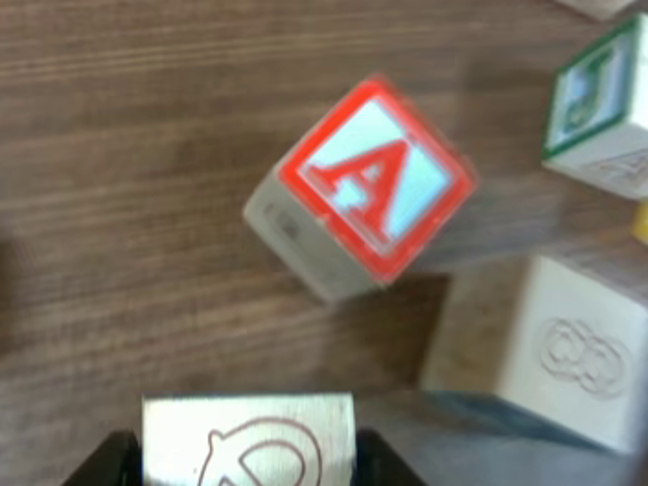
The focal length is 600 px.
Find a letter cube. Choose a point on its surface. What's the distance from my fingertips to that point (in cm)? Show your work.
Where the fingertips would meet: at (240, 464), depth ≈ 9.5 cm
Letter cube: at (370, 183), depth ≈ 10.7 cm
Ahead = object depth - fingertip depth = 10.7 - 9.5 = 1.2 cm
Right of the fingertips ≈ 2.3 cm
Down from the fingertips ≈ -4.6 cm
Straight-line distance = √(ahead² + right² + down²) = √(1.2² + 2.3² + (-4.6)²) = 5.3 cm
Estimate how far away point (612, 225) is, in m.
0.156
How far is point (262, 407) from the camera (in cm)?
8.2
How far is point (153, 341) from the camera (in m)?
0.128
